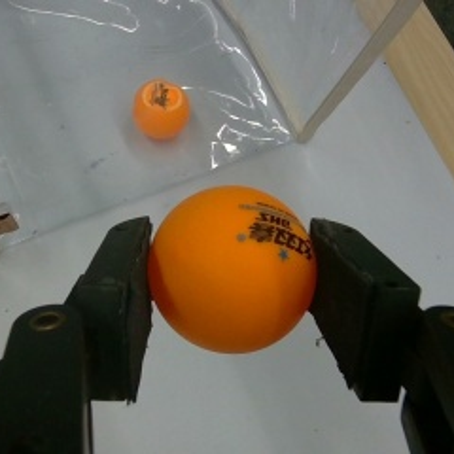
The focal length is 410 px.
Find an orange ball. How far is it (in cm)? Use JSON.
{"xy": [161, 108], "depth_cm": 27.2}
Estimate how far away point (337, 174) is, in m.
0.32
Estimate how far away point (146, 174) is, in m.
0.30
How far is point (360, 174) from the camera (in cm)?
32.2
